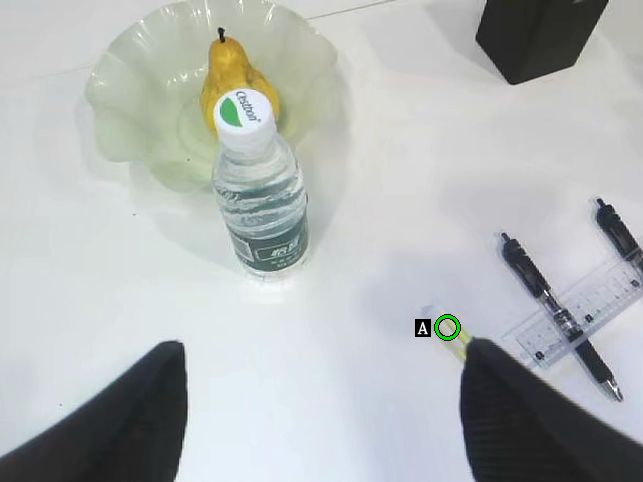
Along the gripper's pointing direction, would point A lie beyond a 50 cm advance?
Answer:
No.
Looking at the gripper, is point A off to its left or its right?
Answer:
Right.
